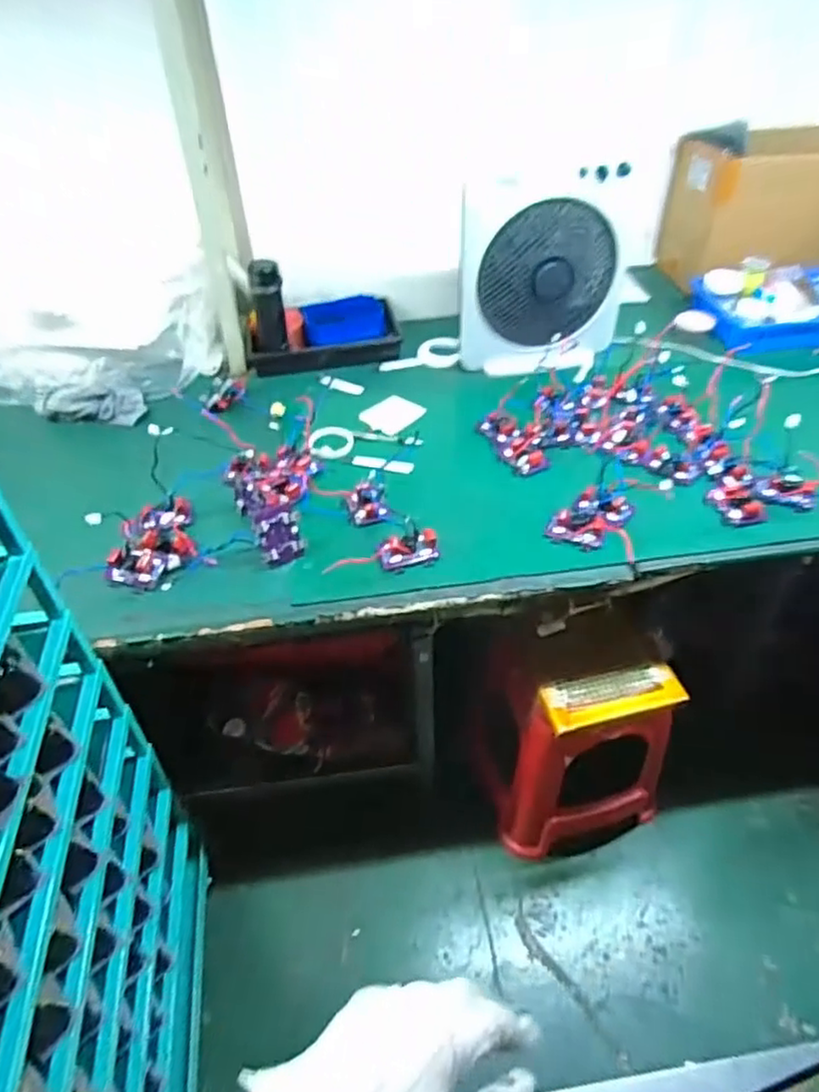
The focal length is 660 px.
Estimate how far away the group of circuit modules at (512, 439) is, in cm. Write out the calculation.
Edges: (494, 411), (540, 471)
Actual size ≈ 15.2 cm
Size in the image = √((540 - 494)² + (471 - 411)²) = 76 px
Depth = focal length · actual size / size in the image = 660 · 15.2 / 76 = 132.0 cm
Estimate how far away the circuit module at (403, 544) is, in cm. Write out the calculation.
Edges: (375, 552), (439, 552)
Actual size ≈ 10.6 cm
Size in the image = 439 - 375 = 64 px
Depth = focal length · actual size / size in the image = 660 · 10.6 / 64 = 109.3 cm
